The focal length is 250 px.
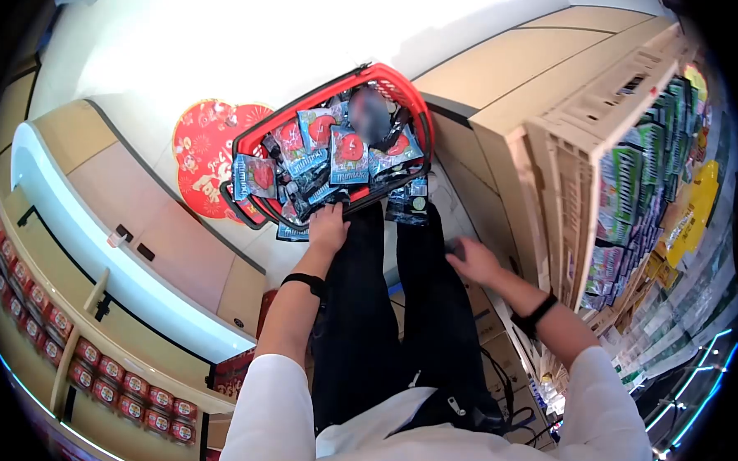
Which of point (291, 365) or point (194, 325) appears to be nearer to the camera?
point (291, 365)

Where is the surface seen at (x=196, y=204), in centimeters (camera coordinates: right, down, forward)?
(-75.0, -11.1, 91.7)

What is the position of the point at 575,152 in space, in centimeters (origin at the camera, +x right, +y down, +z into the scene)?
(21.1, -7.9, 18.5)

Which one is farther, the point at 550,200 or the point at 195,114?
the point at 195,114

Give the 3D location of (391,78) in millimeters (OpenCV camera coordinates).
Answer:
(52, -341, 494)

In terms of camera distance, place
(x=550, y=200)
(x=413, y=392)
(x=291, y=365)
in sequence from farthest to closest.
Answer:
(x=413, y=392) > (x=550, y=200) > (x=291, y=365)

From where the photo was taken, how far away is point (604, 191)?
8.59 inches

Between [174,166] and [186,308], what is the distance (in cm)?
56.6

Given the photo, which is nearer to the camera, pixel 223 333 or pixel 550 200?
pixel 550 200

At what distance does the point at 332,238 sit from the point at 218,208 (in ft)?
2.348

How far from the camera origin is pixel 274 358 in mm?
260

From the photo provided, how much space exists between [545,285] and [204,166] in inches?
47.59

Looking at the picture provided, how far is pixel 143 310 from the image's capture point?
23.47 inches

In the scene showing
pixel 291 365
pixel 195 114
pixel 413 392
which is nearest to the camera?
pixel 291 365

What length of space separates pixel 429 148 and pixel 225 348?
99.7cm

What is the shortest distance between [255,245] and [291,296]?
0.877 metres

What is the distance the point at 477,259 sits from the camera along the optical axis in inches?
18.06

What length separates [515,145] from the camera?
0.917 feet

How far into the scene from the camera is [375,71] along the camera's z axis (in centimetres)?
47.9

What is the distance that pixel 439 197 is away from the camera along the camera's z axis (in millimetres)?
1051

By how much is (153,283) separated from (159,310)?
0.112 meters

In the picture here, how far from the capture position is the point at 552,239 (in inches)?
14.63

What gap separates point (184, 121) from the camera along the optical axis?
70.2 cm
